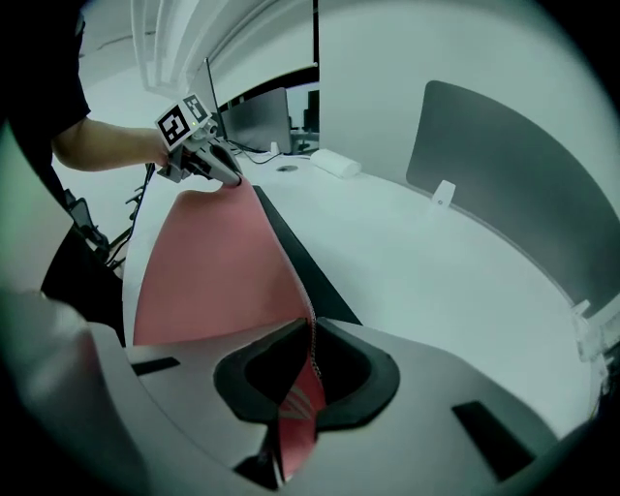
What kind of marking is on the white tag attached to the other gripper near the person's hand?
It has a black and white square pattern, like a fiducial marker.
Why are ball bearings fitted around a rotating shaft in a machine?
They reduce friction and support the shaft so that it can turn smoothly.
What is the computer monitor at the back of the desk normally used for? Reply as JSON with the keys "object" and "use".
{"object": "computer monitor", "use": "displaying images and text from a computer"}
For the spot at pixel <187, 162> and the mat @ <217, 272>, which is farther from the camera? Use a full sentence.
Of the spot at pixel <187, 162> and the mat @ <217, 272>, the more distant from the viewpoint is the spot at pixel <187, 162>.
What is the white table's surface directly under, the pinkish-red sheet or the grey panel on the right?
The pinkish-red sheet
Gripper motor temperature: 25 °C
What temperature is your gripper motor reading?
My gripper motor is reading 25 °C.
